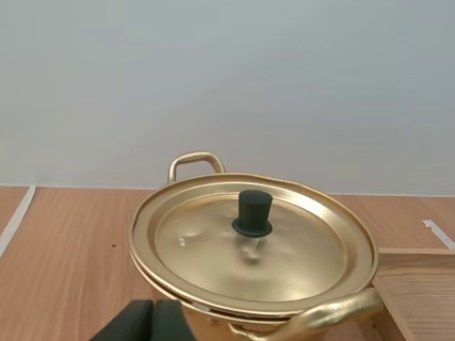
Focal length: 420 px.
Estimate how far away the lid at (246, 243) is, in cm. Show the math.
Actual size ≈ 16.6 cm
Opposite edges: (140, 207), (368, 285)
Size in pixels = √((368 − 140)² + (285 − 207)²) = 241 px
Distance = focal length × actual size / size in pixels = 420 × 16.6 / 241 = 28.9 cm
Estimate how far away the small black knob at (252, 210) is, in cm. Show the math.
Actual size ≈ 3.2 cm
Opposite edges: (252, 190), (252, 237)
Size in pixels = 237 − 190 = 47 px
Distance = focal length × actual size / size in pixels = 420 × 3.2 / 47 = 28.6 cm
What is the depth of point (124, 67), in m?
0.422
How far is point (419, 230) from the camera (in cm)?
44.7
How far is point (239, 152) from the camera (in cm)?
47.8
